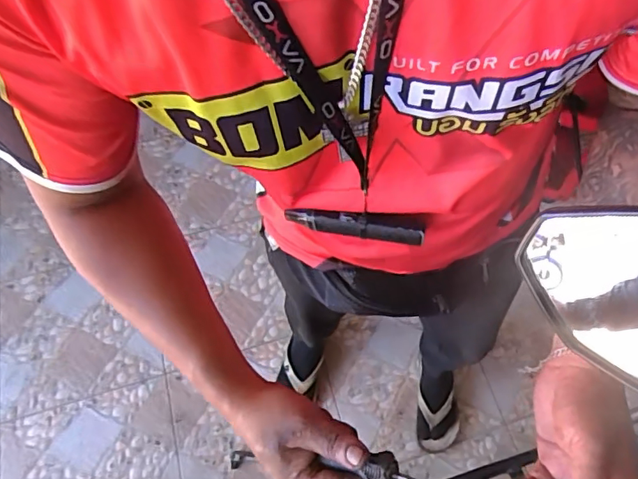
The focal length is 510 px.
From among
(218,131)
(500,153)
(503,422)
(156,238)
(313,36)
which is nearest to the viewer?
(313,36)

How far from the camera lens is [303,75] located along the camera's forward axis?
29.2 cm

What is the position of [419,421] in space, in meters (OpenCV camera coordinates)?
(0.267, 0.481, 1.306)

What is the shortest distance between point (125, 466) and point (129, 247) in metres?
1.115

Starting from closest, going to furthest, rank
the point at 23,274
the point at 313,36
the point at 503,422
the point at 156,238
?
1. the point at 313,36
2. the point at 156,238
3. the point at 503,422
4. the point at 23,274

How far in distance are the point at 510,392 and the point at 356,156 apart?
1.197m

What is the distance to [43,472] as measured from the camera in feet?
4.524

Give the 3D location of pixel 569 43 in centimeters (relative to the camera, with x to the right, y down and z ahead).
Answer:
(13.5, -10.5, 26.2)

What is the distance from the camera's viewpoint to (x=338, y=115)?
322mm

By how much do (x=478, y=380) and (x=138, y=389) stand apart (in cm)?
93.7

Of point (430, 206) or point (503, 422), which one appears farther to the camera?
point (503, 422)

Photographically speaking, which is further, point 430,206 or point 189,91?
point 430,206

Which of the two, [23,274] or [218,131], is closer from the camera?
[218,131]

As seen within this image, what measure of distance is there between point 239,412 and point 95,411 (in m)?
1.174

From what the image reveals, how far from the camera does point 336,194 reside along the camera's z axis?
1.345 ft

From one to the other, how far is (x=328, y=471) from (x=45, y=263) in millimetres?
1497

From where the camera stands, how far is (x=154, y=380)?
4.766ft

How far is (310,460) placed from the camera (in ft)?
1.365

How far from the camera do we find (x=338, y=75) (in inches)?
11.97

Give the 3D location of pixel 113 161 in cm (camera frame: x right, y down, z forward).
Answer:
(-15.1, -5.8, 40.4)

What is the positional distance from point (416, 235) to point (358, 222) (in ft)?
0.160

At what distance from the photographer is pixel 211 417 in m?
1.385

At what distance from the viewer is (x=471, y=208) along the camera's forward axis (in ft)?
1.362
